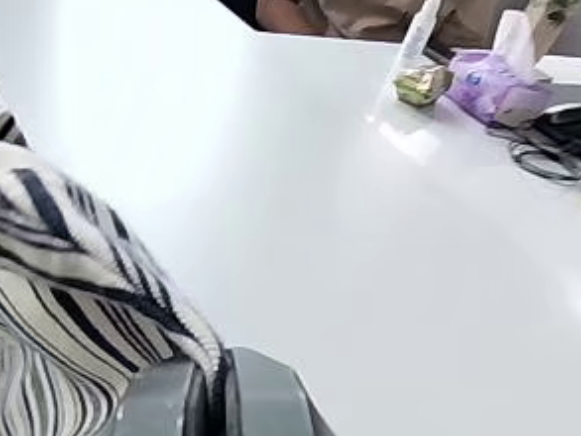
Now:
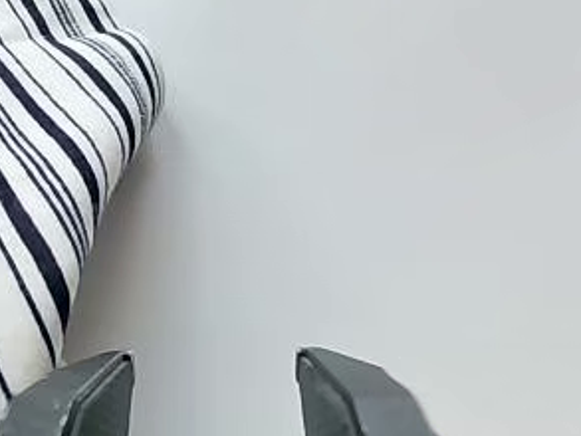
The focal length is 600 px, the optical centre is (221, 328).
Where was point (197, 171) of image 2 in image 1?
hidden
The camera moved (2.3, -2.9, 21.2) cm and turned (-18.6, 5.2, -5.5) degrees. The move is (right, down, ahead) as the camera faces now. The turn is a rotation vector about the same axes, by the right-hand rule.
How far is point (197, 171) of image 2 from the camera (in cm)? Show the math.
Match in image 1: hidden, so can't triangulate
Depth by eye ≈ 18.2 cm
